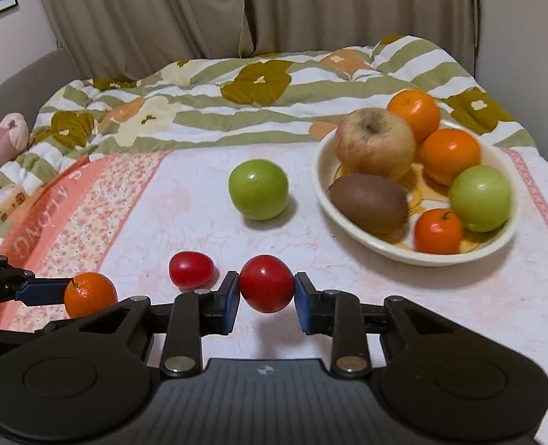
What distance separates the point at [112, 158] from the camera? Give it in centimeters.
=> The point at [112, 158] sits about 40.2 centimeters away.
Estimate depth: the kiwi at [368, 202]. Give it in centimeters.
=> Roughly 20.6 centimeters.
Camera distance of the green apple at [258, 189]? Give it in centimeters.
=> 23.5 centimeters from the camera.
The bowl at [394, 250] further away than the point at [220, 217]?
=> no
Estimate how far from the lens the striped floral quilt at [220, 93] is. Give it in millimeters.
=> Approximately 903 millimeters.
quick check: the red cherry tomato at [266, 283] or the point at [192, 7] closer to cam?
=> That's the red cherry tomato at [266, 283].
